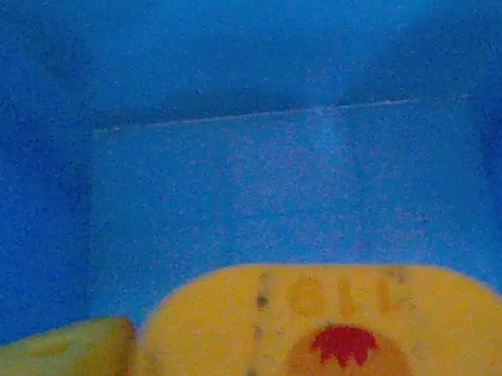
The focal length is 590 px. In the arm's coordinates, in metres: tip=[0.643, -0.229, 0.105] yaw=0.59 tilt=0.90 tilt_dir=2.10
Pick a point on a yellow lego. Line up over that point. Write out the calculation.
Yellow lego: at (339, 355)
Going straight down, the gripper lands at: (339, 351)
Offset right in the picture ≈ -0.001 m
Offset up in the picture ≈ -0.002 m
Picture right, in the arm's axes = (cos(yaw), sin(yaw)) = (cos(0.59), sin(0.59)) = (0.831, 0.556)
Picture up, in the arm's axes = (-sin(yaw), cos(yaw)) = (-0.556, 0.831)
Move = offset right · picture right + offset up · picture up = -0.001 · (0.831, 0.556) + (-0.002) · (-0.556, 0.831) = (0.000, -0.002) m
New position = tip + move = (0.643, -0.229) + (0.000, -0.002) = (0.643, -0.231) m
Length of the move = √(0.000² + (-0.002)²) = 0.002 m
Lined up before moving (within 0.02 m)? 0.002 < 0.02, so yes
